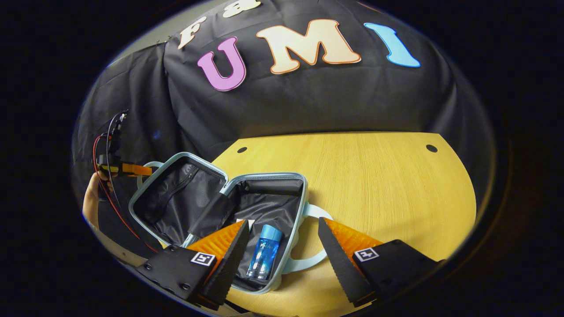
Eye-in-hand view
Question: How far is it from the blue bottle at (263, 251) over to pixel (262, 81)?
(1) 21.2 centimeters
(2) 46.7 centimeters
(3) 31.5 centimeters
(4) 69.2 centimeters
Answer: 4

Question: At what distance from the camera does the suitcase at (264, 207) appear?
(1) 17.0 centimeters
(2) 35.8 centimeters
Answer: 2

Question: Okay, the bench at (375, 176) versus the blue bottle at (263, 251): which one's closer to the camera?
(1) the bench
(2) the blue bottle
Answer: 2

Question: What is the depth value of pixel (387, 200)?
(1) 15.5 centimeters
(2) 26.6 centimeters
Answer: 2

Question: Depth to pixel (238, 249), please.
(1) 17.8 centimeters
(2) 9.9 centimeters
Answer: 2

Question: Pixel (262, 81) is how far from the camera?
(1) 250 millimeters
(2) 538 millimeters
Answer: 2

